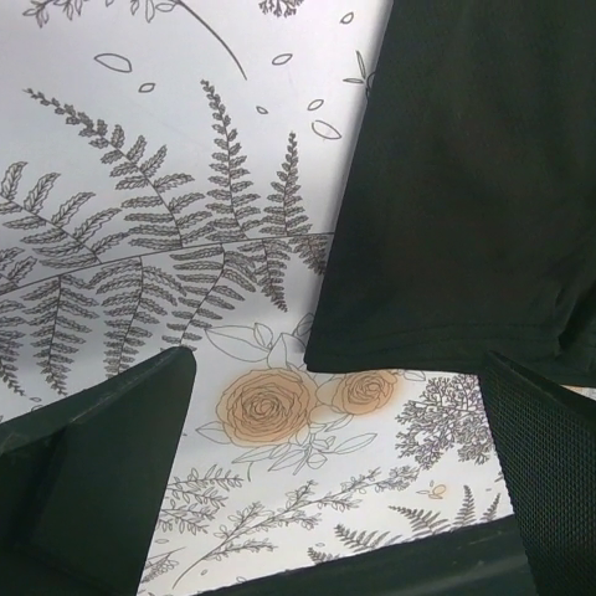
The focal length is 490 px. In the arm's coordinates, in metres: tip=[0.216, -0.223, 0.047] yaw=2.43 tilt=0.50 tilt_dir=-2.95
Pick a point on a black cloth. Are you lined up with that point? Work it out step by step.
Black cloth: pixel (540, 210)
Spot straight below the gripper: (308, 318)
Offset right in the image ≈ 0.090 m
Offset up in the image ≈ 0.032 m
Image right, in the arm's axes = (cos(yaw), sin(yaw)) = (cos(2.43), sin(2.43)) = (-0.757, 0.653)
Image up, in the arm's axes = (-sin(yaw), cos(yaw)) = (-0.653, -0.757)
Move = offset right * image right + offset up * image up = 0.090 * (-0.757, 0.653) + 0.032 * (-0.653, -0.757) = (-0.089, 0.035) m
Target = tip + move = (0.216, -0.223) + (-0.089, 0.035) = (0.127, -0.188) m
Length of the move = sqrt((-0.089)^2 + 0.035^2) = 0.096 m
Lined up (within 0.02 m)? 0.096 >= 0.02, so no
